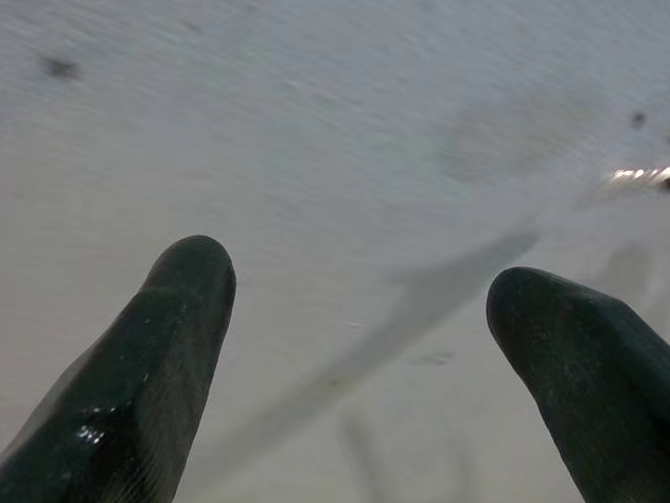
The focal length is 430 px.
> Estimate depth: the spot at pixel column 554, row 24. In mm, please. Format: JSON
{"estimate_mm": 147}
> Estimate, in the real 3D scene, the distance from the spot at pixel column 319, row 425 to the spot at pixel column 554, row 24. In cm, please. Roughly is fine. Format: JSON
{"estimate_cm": 27}
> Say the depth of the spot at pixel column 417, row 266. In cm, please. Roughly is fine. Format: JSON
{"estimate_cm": 22}
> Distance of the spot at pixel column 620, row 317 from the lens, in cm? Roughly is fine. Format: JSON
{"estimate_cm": 7}
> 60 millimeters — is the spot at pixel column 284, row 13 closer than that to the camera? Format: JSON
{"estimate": false}
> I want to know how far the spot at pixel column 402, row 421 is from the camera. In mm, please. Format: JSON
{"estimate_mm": 339}
